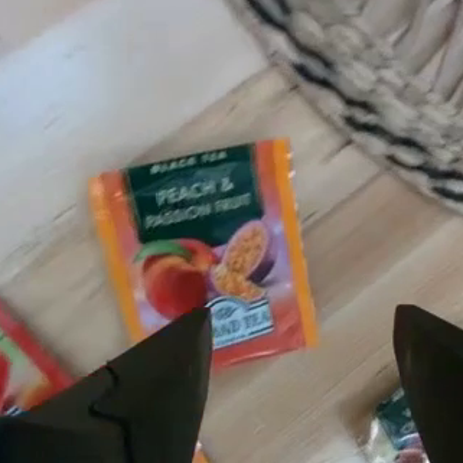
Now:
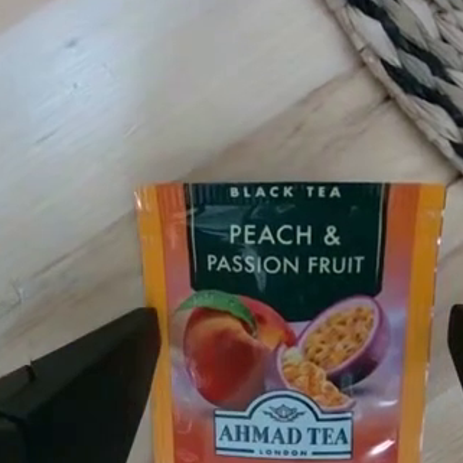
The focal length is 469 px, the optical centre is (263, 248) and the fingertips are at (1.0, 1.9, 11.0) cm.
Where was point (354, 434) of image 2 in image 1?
[272, 313]
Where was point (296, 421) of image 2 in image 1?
[233, 315]
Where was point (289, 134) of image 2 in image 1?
[226, 114]
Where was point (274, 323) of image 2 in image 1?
[203, 251]
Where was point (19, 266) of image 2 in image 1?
[35, 217]
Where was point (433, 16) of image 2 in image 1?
[321, 28]
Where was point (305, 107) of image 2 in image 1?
[236, 95]
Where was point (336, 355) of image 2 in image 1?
[248, 262]
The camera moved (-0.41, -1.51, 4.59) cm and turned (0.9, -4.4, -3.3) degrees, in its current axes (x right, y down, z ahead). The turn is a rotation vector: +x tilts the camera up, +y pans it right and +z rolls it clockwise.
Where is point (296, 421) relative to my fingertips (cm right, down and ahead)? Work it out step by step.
Match in image 1: (233, 315)
Lens distortion: small
With the camera's turn undone = (233, 315) rotated by (-0.9, 4.4, 3.3) degrees = (265, 322)
Disparity in y = 322 - 421 = -99 px
Pixels from centre = 322 - 248 = 74 px
Depth = (focal length × move down - pixels from centre × move ahead) / disparity = (469 × (-1.51) - 74 × 4.59) / (-99) = (-708.19 - 339.66) / (-99) = -1047.85 / (-99) = 10.6 cm
Right of the camera = (x - centre x) × depth / focal length = (296 - 263) × 10.6 / 469 = 0.7 cm
Down from the camera = (y - centre y) × depth / focal length = (421 - 248) × 10.6 / 469 = 3.9 cm
Offset = (right, down, depth) - fingertips = (0.7, 3.9, 10.6) - (1.0, 1.9, 11.0) = (-0.3, 2.0, -0.4) cm
Between the fingers? maybe
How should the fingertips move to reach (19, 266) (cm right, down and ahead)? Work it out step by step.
Match in image 1: (35, 217)
Lens distortion: small
With the camera's turn undone = (35, 217) rotated by (-0.9, 4.4, 3.3) degrees = (80, 214)
Disparity in x = 80 - 19 = 61 px
Pixels from centre = 80 - 263 = -183 px
Depth = (focal length × move right - pixels from centre × move ahead) / disparity = (469 × (-0.41) - (-183) × 4.59) / 61 = (-192.29 - (-839.97)) / 61 = 647.68 / 61 = 10.6 cm
Right of the camera = (x - centre x) × depth / focal length = (19 - 263) × 10.6 / 469 = -5.5 cm
Down from the camera = (y - centre y) × depth / focal length = (266 - 248) × 10.6 / 469 = 0.4 cm
Offset = (right, down, depth) - fingertips = (-5.5, 0.4, 10.6) - (1.0, 1.9, 11.0) = (-6.5, -1.5, -0.4) cm
Between the fingers? no
